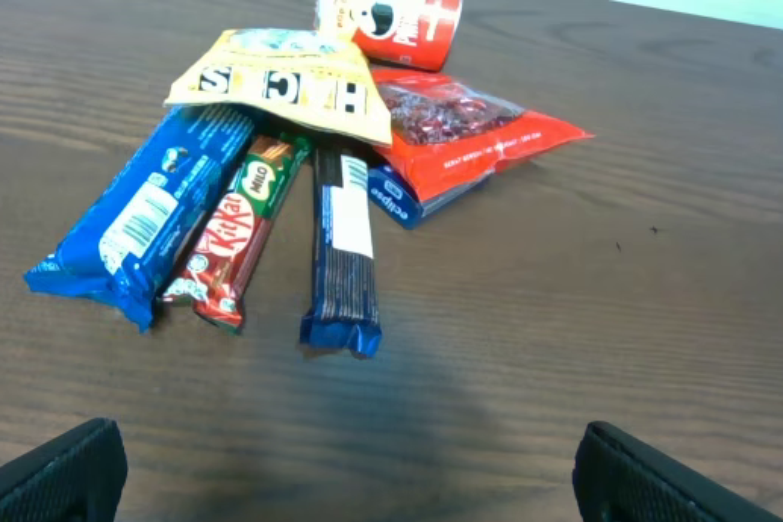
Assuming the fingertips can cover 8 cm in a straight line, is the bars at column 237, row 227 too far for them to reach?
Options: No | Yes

Yes

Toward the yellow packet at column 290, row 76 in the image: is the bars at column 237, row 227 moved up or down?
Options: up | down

up

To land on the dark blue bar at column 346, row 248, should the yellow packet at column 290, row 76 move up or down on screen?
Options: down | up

down

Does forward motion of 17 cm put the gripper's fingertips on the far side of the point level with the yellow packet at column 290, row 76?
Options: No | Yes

No

